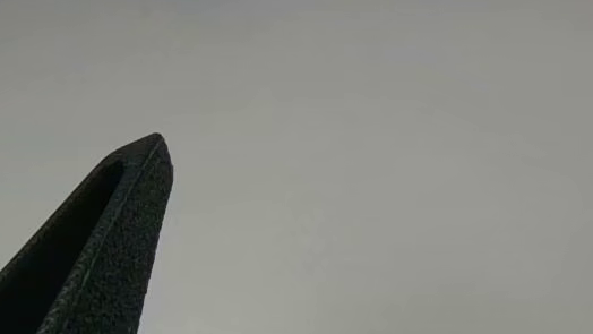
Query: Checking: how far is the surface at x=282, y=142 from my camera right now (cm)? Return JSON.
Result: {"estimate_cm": 34.6}
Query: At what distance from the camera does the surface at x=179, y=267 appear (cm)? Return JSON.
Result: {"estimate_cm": 29.8}
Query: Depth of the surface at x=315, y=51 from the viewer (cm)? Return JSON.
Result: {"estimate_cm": 40.2}
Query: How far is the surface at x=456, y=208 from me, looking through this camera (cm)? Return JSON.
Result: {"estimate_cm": 29.7}
